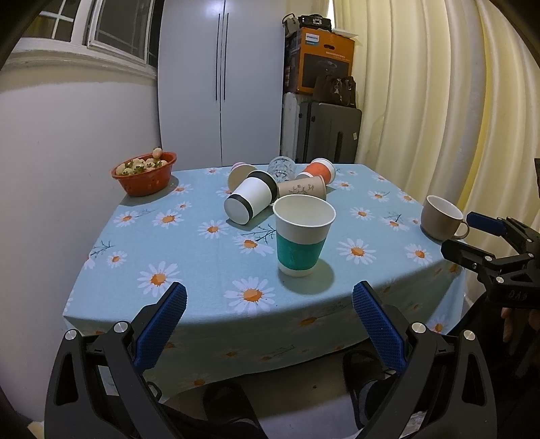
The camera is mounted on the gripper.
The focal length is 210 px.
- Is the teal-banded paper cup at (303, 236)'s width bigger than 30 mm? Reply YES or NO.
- YES.
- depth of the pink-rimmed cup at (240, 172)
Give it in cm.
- 42.3 cm.
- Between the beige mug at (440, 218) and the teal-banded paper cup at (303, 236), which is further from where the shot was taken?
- The beige mug.
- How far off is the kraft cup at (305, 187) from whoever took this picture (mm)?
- 385 mm.
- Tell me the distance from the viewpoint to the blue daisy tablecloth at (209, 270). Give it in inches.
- 10.8 in.
